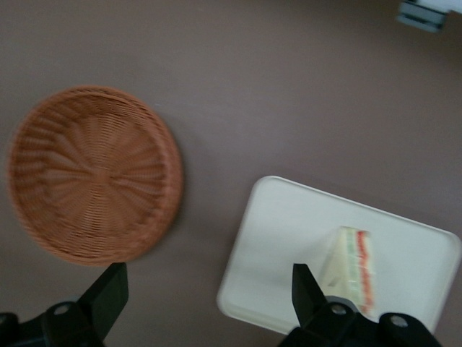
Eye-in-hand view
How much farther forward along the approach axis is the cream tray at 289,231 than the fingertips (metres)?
0.325 metres ahead.
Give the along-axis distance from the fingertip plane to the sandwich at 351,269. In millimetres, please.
273 millimetres from the fingertips.
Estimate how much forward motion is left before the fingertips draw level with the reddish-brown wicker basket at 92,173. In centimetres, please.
34.1 centimetres in the pointing direction.
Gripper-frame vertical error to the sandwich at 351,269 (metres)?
The TCP, moving up or down in the gripper's frame to center on the sandwich at 351,269, needs to go 0.146 metres down.
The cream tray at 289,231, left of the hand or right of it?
Going by the photo, right.
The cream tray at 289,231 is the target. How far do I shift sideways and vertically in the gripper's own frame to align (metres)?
Move 0.114 metres to the right and 0.100 metres down.
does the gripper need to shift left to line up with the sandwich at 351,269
no
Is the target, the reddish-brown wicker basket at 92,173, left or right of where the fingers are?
Hmm, left.
